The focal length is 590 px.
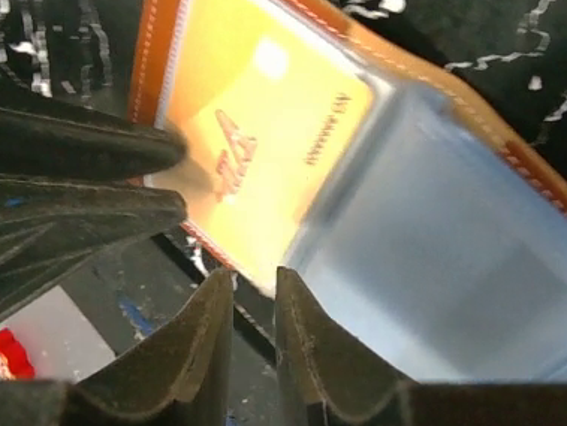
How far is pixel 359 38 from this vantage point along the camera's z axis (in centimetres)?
13.0

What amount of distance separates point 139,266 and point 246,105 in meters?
0.157

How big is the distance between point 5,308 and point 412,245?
119mm

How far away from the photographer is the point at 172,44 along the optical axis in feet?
0.532

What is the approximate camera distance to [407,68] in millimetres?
127

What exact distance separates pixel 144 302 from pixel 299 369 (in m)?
0.232

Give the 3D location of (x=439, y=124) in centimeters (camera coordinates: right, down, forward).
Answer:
(3.2, -1.8, 12.2)

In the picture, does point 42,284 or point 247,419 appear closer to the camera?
point 42,284

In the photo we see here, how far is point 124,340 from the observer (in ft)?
1.088

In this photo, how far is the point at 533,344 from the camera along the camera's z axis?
126mm

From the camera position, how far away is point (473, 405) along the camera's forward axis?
0.033 metres

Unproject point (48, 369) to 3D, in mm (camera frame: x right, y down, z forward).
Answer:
(-201, 134, 493)

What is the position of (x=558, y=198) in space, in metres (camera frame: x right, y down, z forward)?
(0.054, -0.003, 0.117)

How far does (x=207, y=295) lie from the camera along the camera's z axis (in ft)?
0.395

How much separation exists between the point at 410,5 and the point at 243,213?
78mm

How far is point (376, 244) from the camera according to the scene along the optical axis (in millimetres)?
147

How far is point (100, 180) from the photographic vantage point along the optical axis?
0.598ft

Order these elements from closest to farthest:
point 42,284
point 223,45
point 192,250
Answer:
point 223,45
point 42,284
point 192,250

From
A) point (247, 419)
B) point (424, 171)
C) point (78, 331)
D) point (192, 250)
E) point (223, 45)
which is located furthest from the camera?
point (78, 331)

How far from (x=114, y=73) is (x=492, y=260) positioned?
16.3 cm

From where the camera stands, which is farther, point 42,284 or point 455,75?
point 42,284

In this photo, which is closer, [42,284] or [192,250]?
[42,284]

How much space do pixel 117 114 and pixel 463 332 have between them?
0.538 ft
